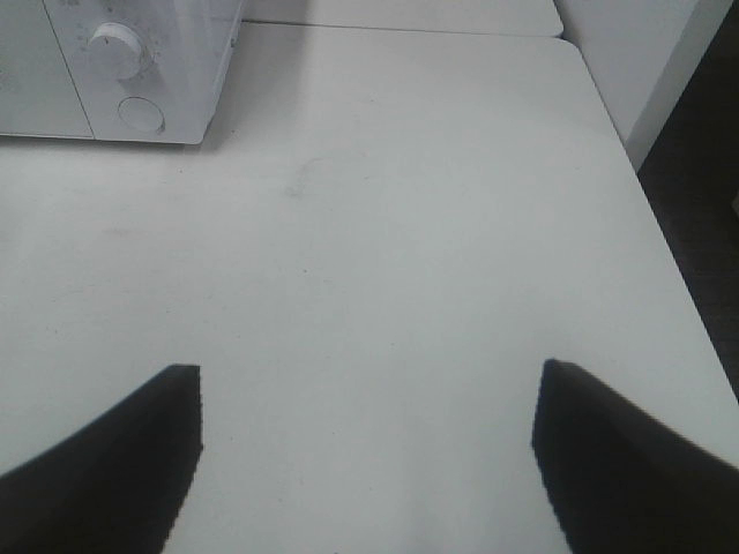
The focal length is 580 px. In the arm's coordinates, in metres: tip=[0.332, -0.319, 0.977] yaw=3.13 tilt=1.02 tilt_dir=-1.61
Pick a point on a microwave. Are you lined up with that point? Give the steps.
Microwave: pixel (98, 69)
Going straight down, the gripper lands: below the picture
Offset right in the picture ≈ -0.196 m
Offset up in the picture ≈ 0.343 m
Picture right, in the arm's axes = (cos(yaw), sin(yaw)) = (cos(3.13), sin(3.13)) = (-1.000, 0.012)
Picture up, in the arm's axes = (-sin(yaw), cos(yaw)) = (-0.012, -1.000)
Move = offset right × picture right + offset up × picture up = -0.196 × (-1.000, 0.012) + 0.343 × (-0.012, -1.000) = (0.192, -0.345) m
New position = tip + move = (0.332, -0.319) + (0.192, -0.345) = (0.524, -0.664) m
Length of the move = √(0.192² + (-0.345)²) = 0.395 m
Lined up (within 0.02 m)? 0.395 ≥ 0.02, so no
